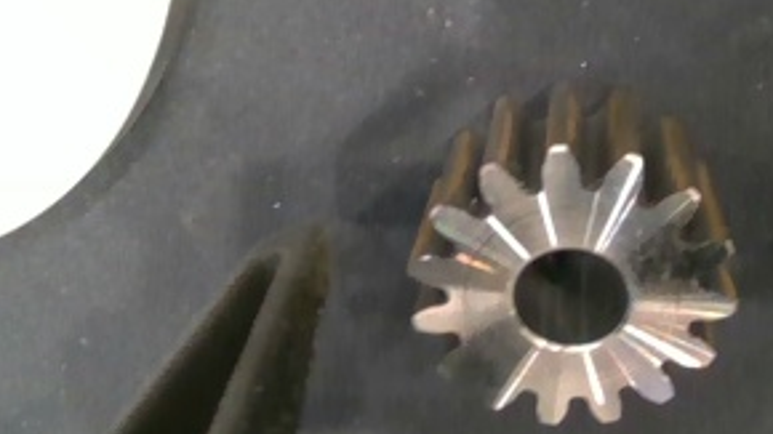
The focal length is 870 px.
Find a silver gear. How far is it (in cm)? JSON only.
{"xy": [571, 219], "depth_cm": 10.5}
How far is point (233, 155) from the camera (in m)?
0.131
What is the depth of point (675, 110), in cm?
12.2
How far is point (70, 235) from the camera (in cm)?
14.1
